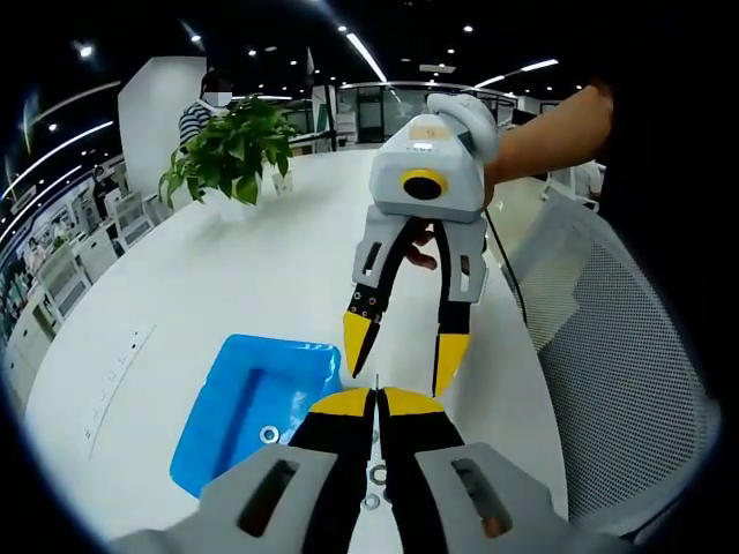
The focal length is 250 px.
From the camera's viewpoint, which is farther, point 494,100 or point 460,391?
point 494,100

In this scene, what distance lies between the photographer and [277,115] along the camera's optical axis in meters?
0.482

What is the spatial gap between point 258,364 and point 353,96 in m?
6.582

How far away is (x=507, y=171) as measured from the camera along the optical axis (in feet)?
0.687

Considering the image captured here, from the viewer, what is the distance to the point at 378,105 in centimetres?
500.3

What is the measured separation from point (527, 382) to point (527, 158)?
23.8 centimetres

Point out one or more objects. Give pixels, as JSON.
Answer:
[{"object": "mesh chair", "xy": [624, 357]}]

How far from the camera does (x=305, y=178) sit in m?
0.930

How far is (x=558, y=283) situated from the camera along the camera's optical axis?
0.967 feet

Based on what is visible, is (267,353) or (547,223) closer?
(267,353)

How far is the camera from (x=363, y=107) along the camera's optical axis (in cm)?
507.0

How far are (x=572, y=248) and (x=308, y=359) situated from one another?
37.2cm

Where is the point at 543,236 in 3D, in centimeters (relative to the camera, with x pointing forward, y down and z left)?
(30.9, -6.5, -26.2)

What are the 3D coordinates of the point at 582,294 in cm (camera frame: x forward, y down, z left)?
(25.1, 2.4, -29.4)

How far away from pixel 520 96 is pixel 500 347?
6839 mm

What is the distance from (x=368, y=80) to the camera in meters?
4.479

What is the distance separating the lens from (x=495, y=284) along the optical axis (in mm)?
339

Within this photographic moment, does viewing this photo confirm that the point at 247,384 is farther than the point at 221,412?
Yes
